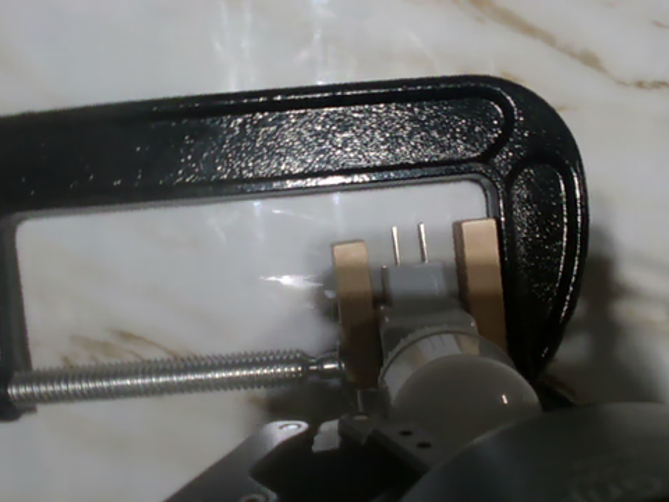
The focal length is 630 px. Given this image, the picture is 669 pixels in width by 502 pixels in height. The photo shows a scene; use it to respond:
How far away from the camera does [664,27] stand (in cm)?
29.0

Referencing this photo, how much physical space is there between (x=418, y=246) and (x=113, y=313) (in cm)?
14.6

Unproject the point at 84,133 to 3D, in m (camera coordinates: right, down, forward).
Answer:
(-0.109, -0.051, 0.278)

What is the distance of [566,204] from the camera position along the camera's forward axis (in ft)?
0.92

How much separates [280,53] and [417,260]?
0.11m

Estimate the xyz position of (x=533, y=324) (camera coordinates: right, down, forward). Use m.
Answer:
(0.090, 0.033, 0.283)

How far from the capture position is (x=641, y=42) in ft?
0.95

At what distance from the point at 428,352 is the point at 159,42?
0.614ft

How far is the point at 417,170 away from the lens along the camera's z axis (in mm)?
276

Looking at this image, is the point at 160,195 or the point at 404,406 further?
the point at 160,195

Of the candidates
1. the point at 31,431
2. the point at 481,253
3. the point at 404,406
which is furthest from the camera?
the point at 31,431

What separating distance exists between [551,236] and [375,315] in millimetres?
87

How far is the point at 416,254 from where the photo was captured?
0.969ft

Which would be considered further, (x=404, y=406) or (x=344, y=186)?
(x=344, y=186)

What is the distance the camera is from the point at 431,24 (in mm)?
288

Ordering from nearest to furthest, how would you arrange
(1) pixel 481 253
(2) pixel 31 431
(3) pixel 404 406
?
(3) pixel 404 406
(1) pixel 481 253
(2) pixel 31 431

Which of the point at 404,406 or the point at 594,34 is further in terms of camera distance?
the point at 594,34

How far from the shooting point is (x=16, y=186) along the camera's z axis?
0.913 feet

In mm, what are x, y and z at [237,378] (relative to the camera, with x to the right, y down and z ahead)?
(-43, 57, 283)

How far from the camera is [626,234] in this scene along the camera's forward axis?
0.30m

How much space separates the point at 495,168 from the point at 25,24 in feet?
0.72

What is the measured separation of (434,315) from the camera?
265mm

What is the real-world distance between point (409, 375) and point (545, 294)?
0.12 m
